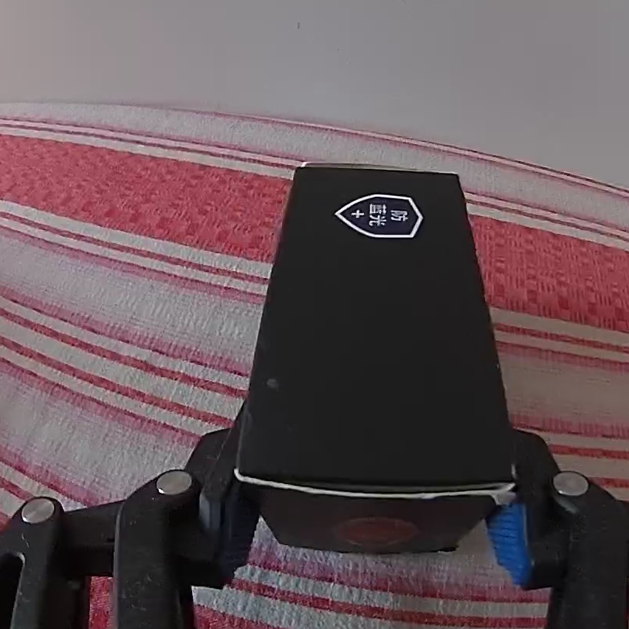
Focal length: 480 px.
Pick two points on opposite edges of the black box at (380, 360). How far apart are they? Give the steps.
Real size ≈ 4.6 cm
Edge pixels: (256, 351), (499, 370)
Size in the image = √((499 - 256)² + (370 - 351)²) = 244 px
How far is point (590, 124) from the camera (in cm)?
21.0
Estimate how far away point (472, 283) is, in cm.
10.2
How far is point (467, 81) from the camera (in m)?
0.20
